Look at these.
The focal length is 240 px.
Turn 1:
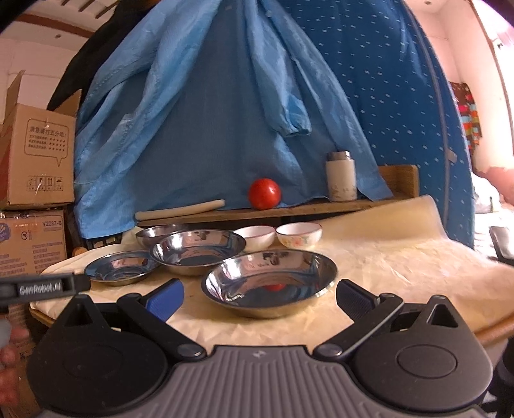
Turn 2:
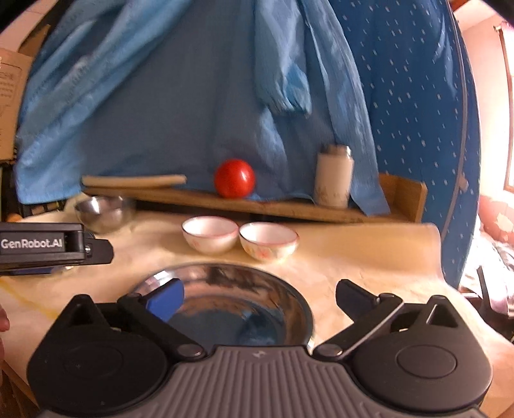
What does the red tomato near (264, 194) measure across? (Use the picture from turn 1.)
I'd say 7 centimetres.

